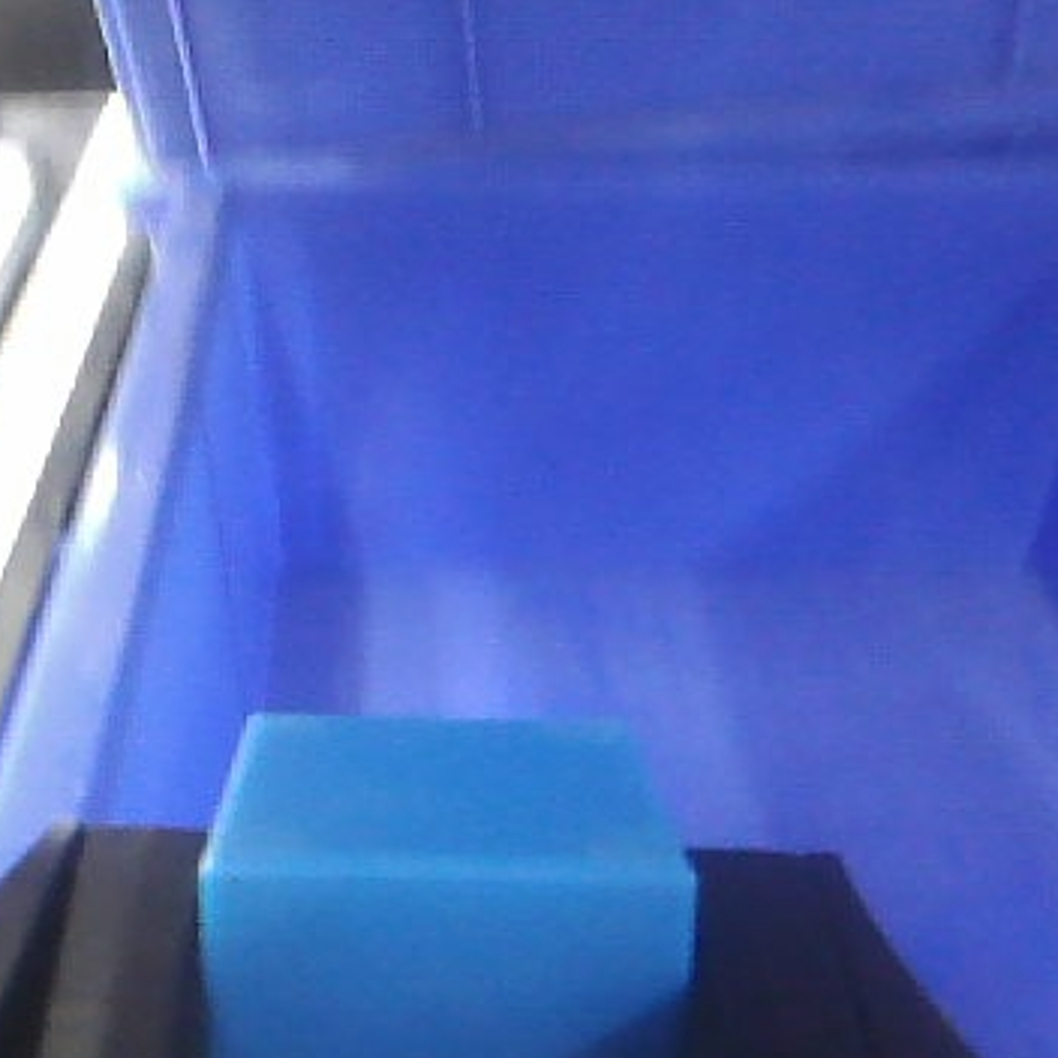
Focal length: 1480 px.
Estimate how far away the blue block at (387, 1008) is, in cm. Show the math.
Actual size ≈ 3.2 cm
Endpoints: (209, 1005), (681, 1015)
Apparent size = √((681 - 209)² + (1015 - 1005)²) = 472 px
Distance from the camera = focal length × actual size / apparent size = 1480 × 3.2 / 472 = 10.0 cm
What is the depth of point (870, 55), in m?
0.512
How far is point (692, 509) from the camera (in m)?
0.583
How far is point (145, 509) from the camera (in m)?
0.349
